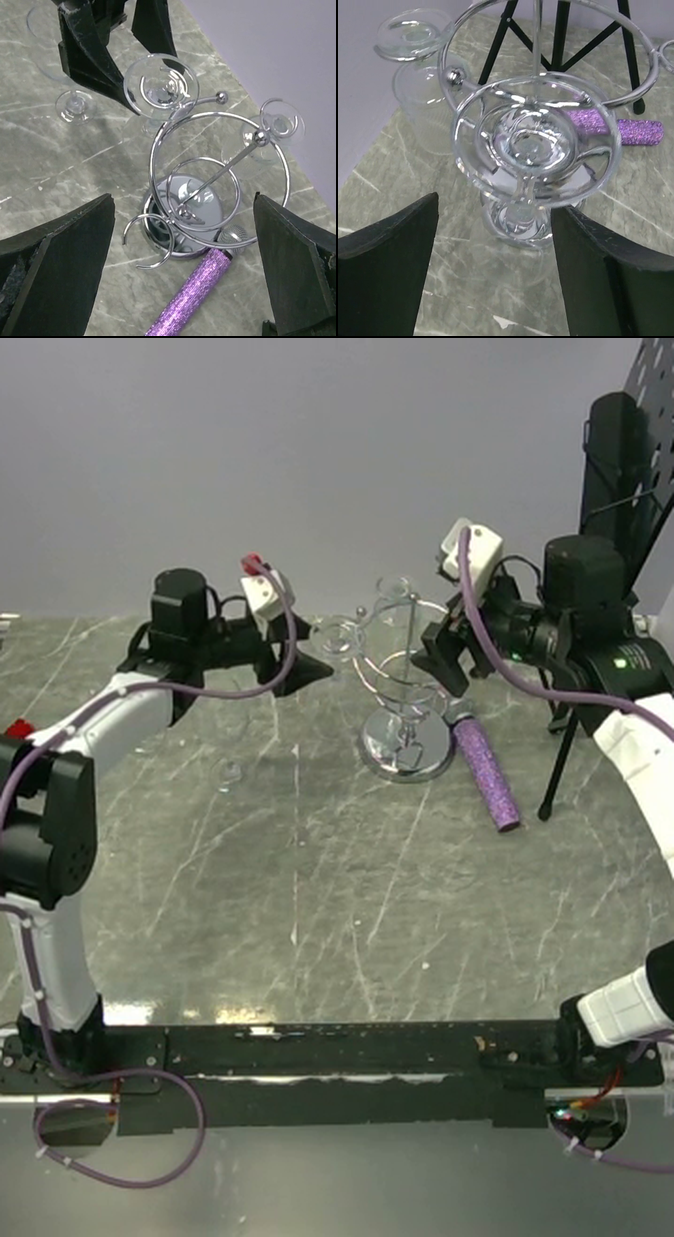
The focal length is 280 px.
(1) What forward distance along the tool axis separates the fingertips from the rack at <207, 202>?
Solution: about 18.2 centimetres
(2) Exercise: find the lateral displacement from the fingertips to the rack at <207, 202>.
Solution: right: 2.9 centimetres
